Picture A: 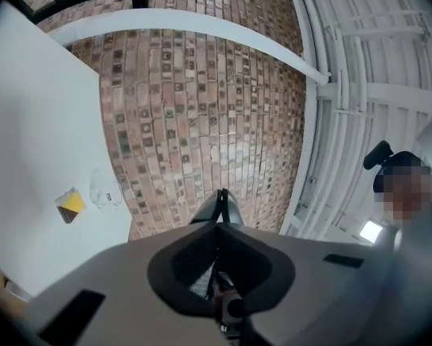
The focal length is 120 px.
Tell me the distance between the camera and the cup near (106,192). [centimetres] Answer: 50.9 centimetres
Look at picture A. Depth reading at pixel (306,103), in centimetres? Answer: 110.0 centimetres
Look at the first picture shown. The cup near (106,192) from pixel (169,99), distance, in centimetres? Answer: 61.7 centimetres
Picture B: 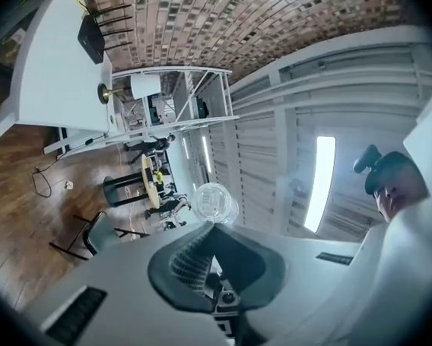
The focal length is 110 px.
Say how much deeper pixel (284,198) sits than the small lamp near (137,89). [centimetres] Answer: 156.9 centimetres
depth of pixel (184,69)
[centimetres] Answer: 102.1 centimetres
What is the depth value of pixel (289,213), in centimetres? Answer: 244.0 centimetres
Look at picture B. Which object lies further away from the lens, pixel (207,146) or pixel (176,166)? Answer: Pixel (176,166)
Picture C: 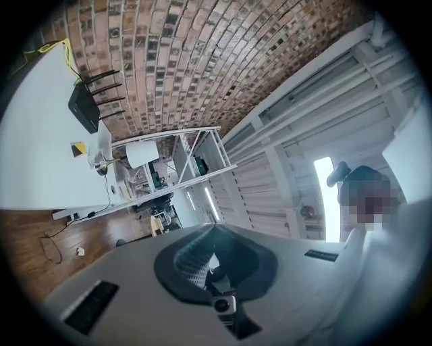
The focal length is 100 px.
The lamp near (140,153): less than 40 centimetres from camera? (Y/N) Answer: N
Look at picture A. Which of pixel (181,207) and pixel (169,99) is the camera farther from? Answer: Pixel (181,207)
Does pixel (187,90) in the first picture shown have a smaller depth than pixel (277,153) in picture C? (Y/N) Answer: Y
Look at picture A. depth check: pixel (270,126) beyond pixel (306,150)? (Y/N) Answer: N
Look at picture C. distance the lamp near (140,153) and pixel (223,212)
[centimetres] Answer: 460.5 centimetres
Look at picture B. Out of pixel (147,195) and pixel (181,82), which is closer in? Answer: Pixel (181,82)
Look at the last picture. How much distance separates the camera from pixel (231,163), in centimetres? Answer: 273.4 centimetres
